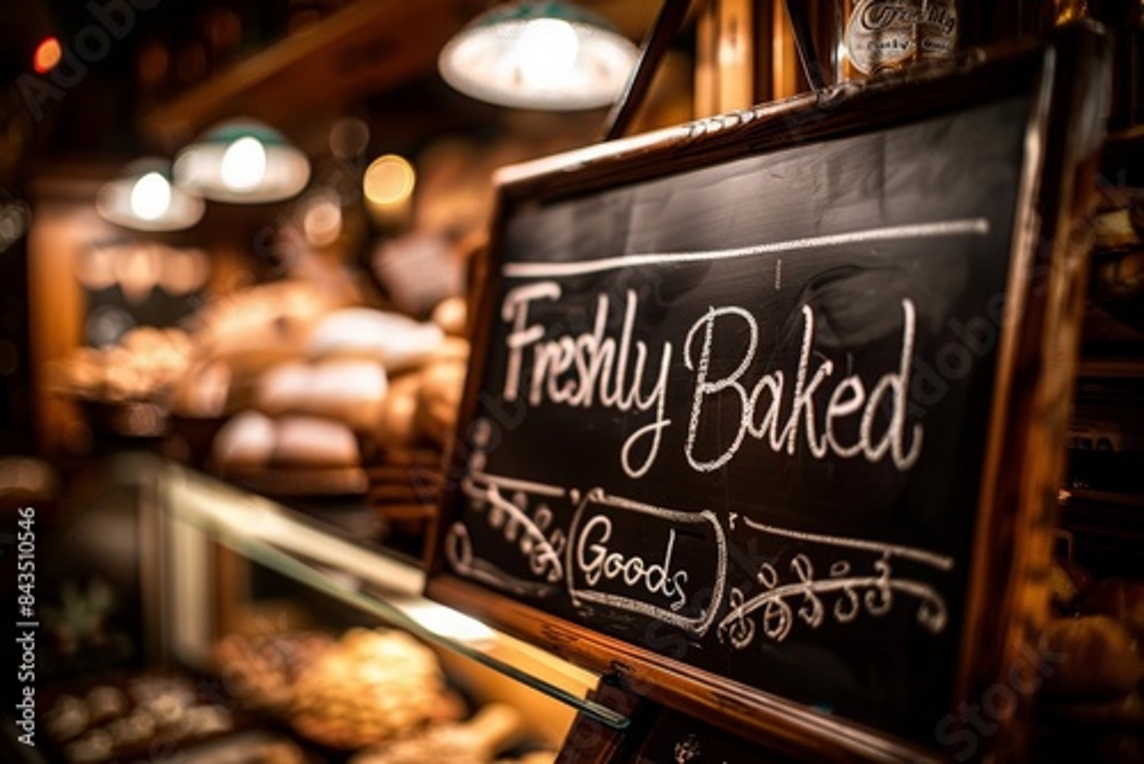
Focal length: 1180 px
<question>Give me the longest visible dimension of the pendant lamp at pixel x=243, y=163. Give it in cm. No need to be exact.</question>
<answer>about 28 cm</answer>
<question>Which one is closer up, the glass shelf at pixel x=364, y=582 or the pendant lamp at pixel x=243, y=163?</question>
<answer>the glass shelf</answer>
